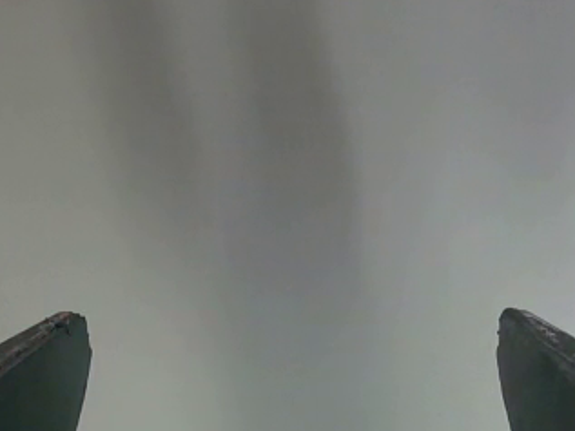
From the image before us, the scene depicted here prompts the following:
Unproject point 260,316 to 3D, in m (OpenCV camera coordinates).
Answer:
(-0.010, 0.035, 0.246)

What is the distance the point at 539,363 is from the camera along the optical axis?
124mm

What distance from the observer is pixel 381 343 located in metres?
0.240

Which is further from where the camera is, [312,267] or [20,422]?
[312,267]

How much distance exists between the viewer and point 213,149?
230 mm

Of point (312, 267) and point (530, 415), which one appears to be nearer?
point (530, 415)

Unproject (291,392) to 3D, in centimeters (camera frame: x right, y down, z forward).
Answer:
(0.1, 6.4, 25.3)

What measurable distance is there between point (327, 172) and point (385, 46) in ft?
0.140

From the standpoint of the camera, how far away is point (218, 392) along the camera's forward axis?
0.259 m

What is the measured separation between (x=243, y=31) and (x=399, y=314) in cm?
10.4

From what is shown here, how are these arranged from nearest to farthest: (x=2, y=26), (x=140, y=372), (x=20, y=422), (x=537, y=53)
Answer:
(x=20, y=422), (x=537, y=53), (x=2, y=26), (x=140, y=372)

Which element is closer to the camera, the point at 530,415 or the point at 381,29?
the point at 530,415

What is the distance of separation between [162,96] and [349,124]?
60 mm

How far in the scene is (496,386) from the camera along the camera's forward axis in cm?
23.8

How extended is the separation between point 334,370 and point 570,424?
14.2 cm

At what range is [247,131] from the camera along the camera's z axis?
0.225m

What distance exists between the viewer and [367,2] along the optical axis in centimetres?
20.7

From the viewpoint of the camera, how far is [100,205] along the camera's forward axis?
0.799 ft

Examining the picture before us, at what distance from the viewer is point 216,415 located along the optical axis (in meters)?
0.263

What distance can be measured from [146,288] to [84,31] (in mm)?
89

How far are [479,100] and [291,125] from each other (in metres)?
0.057

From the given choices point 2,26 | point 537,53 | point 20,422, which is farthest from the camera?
point 2,26

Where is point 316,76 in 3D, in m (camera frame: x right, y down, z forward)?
(0.009, -0.042, 0.216)
